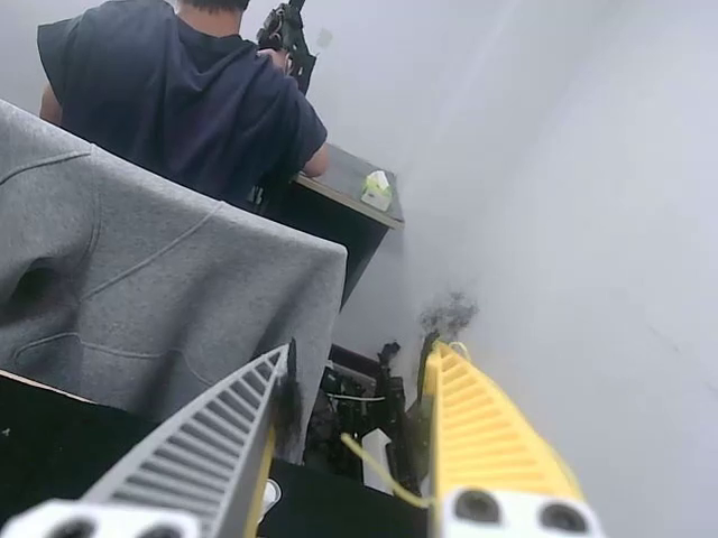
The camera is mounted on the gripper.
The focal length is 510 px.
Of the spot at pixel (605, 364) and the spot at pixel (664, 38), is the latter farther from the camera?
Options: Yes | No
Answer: Yes
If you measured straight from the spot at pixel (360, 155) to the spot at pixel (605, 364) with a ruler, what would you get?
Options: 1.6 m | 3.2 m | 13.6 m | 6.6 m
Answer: 1.6 m
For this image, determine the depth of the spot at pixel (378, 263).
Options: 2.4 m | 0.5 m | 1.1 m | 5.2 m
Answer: 2.4 m
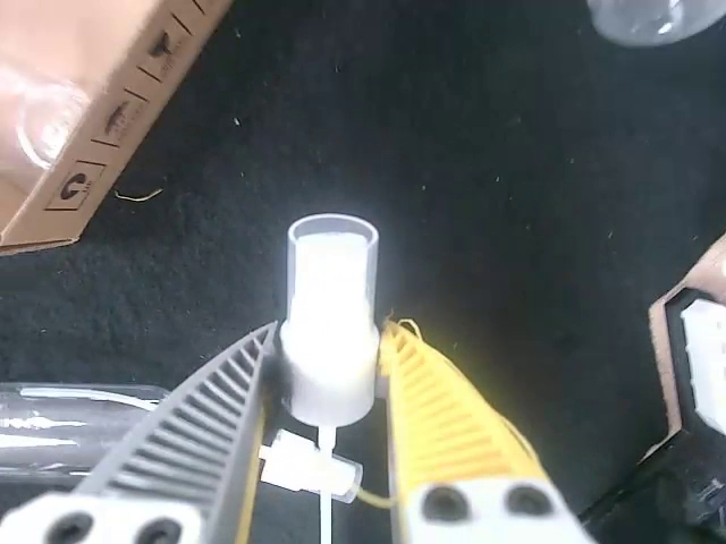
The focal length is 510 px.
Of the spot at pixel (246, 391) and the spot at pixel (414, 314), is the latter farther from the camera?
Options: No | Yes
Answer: Yes
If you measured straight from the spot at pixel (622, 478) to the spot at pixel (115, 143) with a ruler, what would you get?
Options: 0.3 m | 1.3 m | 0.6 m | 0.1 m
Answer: 0.3 m
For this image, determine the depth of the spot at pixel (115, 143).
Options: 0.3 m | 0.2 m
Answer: 0.2 m
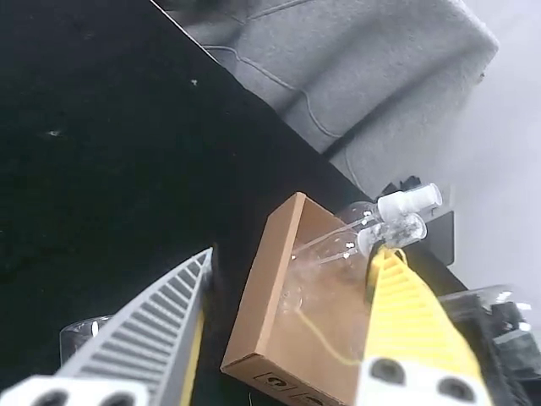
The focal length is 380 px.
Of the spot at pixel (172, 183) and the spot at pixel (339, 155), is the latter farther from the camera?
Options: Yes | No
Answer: Yes
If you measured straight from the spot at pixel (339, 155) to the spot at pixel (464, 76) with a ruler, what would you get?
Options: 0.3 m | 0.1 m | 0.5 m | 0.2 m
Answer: 0.2 m
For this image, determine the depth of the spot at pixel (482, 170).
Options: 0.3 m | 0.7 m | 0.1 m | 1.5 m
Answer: 1.5 m
